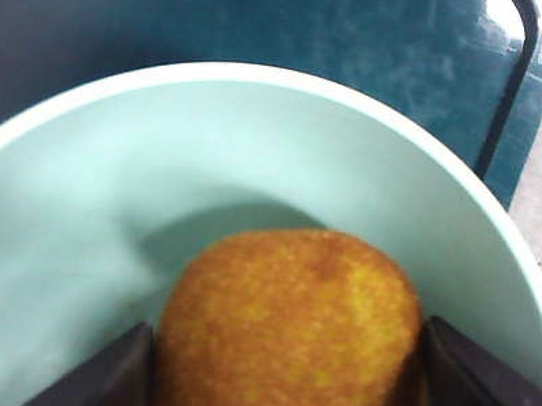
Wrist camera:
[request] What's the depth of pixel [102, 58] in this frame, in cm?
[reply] 16.4 cm.
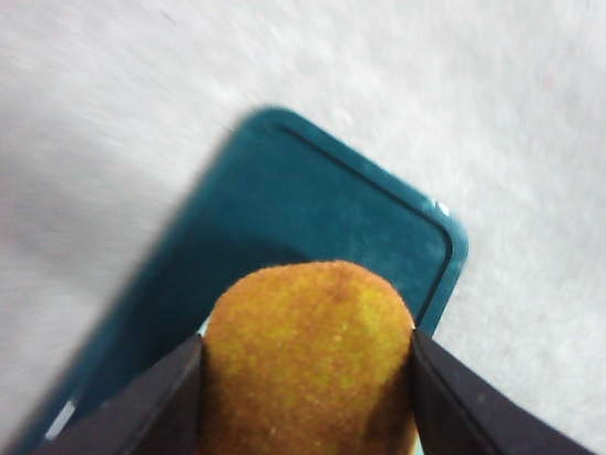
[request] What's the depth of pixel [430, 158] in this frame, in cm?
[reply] 33.9 cm.
